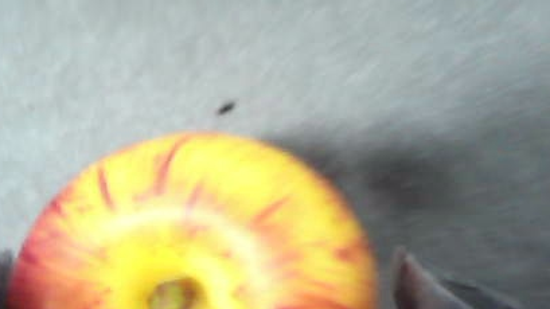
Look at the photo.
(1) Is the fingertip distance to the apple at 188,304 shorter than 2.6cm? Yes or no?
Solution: no
